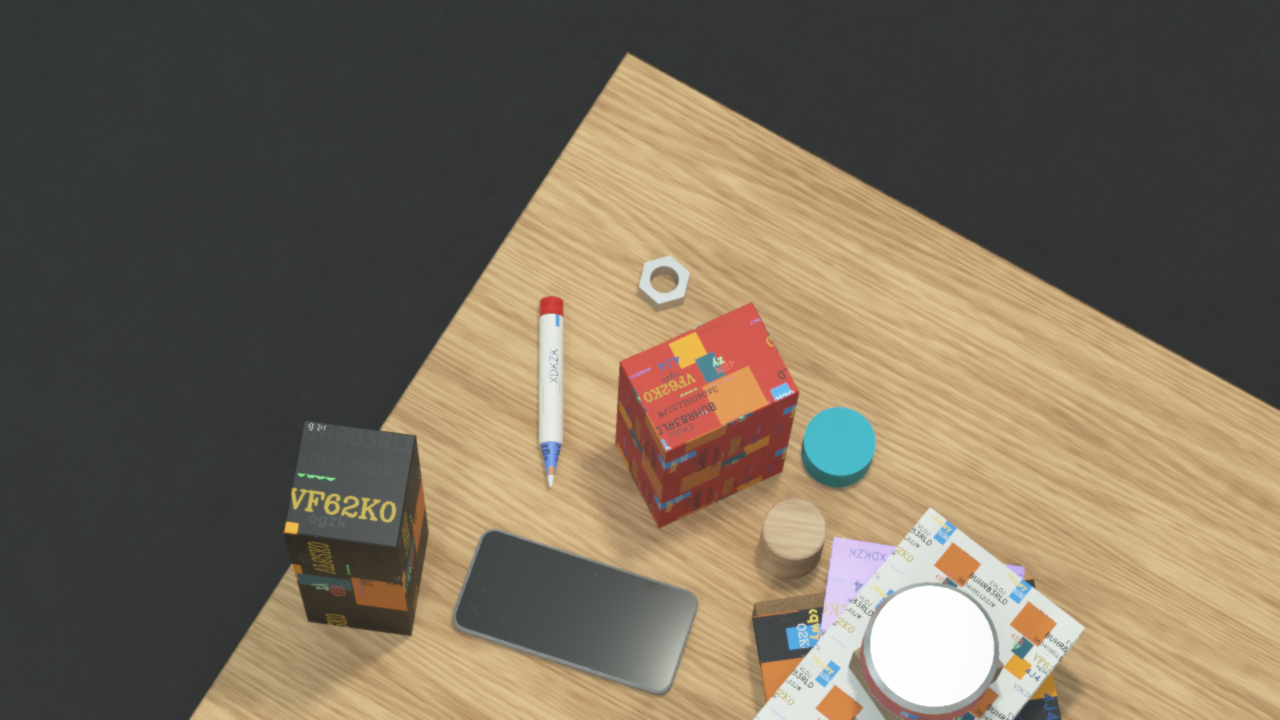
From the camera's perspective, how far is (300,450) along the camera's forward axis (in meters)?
2.001

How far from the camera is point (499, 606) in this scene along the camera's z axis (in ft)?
7.154

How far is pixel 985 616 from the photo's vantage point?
2032 mm

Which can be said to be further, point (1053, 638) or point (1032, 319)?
point (1032, 319)

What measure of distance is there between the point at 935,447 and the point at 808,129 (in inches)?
38.23

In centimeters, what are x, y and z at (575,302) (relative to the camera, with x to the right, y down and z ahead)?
(-4.5, -4.0, 226.4)

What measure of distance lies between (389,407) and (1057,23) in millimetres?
766

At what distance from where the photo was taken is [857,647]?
2.100 metres

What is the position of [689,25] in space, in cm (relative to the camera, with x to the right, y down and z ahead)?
(4.9, -33.0, 319.7)

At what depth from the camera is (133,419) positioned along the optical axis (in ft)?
9.990

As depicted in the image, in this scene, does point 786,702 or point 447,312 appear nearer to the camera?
point 786,702

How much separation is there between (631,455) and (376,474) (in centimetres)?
24.4

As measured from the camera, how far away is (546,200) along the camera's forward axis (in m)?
2.290

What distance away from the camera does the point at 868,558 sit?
2.146 m

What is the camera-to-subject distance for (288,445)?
304.0 cm

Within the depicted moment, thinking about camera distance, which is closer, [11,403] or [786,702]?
[786,702]

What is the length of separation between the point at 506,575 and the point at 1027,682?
35.9cm
